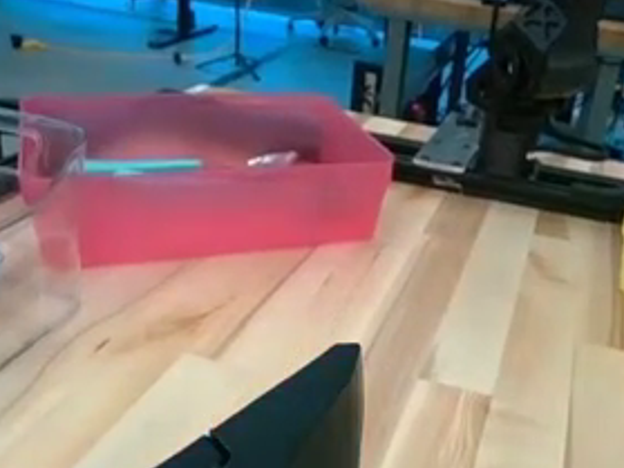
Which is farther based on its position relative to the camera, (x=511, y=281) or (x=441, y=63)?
(x=441, y=63)

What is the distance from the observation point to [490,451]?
1.179 ft

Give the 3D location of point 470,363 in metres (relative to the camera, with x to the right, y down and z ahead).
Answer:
(0.096, 0.078, 0.426)

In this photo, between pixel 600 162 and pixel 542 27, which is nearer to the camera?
pixel 542 27

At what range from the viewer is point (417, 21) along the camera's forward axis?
6.351 ft

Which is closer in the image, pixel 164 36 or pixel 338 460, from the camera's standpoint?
pixel 338 460

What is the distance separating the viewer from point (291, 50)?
449.4 cm

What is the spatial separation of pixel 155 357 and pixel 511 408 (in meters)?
0.201

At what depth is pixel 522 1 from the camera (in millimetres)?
1822

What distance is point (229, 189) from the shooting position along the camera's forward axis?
20.20 inches

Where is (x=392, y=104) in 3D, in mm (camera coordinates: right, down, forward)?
(244, -383, 2146)

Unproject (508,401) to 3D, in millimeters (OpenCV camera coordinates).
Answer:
(111, 95, 396)

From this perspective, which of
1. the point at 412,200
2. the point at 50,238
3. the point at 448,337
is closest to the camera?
the point at 448,337

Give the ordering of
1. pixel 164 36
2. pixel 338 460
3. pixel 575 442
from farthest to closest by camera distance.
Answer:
pixel 164 36 → pixel 575 442 → pixel 338 460

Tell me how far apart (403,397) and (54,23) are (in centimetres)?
487.1

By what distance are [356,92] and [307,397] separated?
104.20 inches

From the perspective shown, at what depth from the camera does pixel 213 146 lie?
0.690 m

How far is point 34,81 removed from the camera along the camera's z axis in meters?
3.675

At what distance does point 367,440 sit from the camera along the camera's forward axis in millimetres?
366

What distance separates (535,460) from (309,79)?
3627mm

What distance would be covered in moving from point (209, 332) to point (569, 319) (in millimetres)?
237

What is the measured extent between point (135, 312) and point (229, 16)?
14.804 feet

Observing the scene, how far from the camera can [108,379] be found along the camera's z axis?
0.405m
